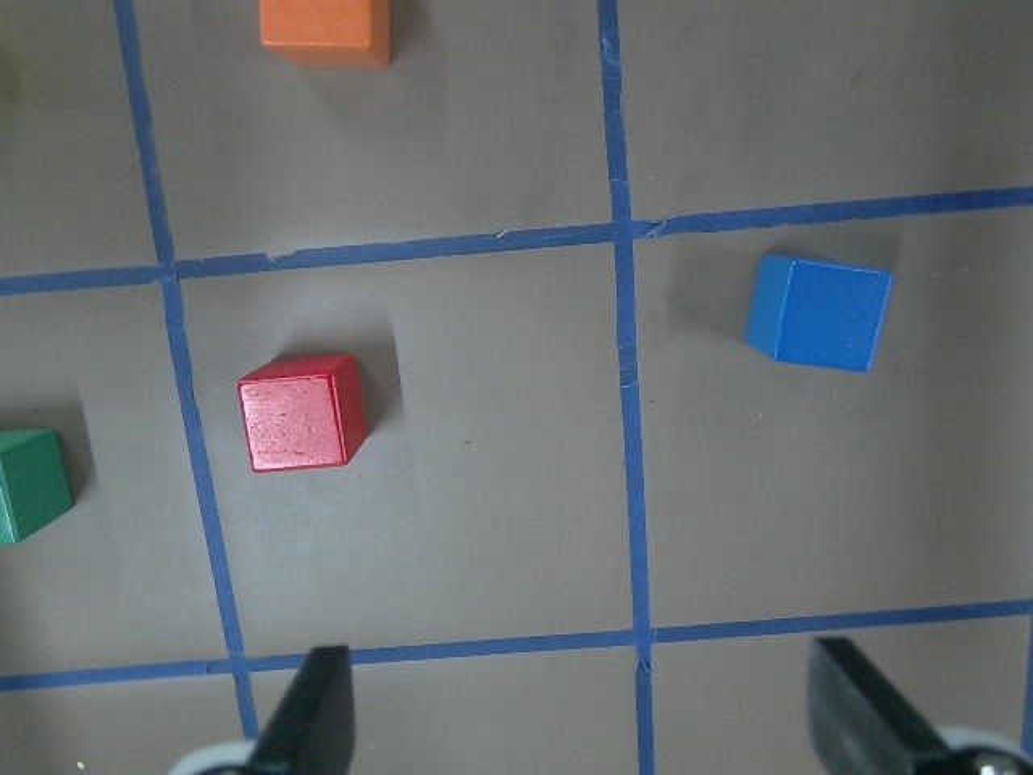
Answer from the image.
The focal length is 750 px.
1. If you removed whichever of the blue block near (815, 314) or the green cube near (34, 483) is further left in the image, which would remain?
the blue block
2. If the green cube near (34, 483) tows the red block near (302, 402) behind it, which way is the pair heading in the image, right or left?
left
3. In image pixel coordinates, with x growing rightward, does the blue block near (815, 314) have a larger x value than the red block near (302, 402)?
yes
